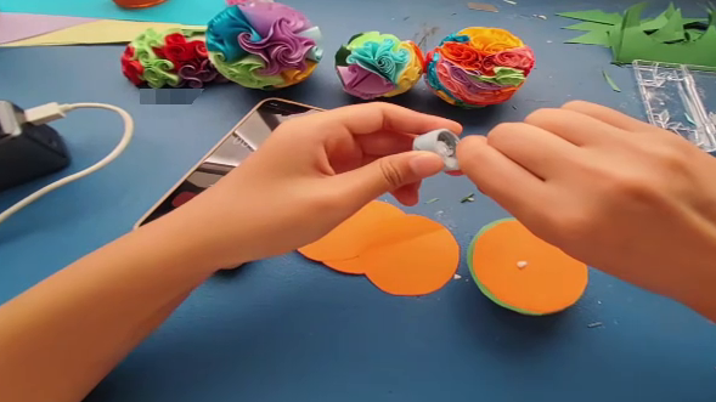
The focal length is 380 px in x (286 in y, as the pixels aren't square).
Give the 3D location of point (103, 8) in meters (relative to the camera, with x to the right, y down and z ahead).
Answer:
(-0.279, -0.279, 0.410)

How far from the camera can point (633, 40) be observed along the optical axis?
0.301m

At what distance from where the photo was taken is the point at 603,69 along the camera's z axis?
0.308m

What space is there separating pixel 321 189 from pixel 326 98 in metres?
0.207

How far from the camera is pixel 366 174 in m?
0.158

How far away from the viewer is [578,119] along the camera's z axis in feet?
0.390

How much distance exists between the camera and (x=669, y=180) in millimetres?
100

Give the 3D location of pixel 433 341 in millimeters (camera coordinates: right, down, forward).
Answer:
(41, 95, 221)

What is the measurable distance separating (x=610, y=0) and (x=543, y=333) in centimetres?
46.1

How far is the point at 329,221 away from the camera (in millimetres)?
156

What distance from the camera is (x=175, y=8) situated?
0.409m

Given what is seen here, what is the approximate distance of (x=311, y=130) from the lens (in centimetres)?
15.5

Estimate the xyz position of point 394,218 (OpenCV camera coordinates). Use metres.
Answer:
(0.025, 0.014, 0.255)

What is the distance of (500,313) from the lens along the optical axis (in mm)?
223
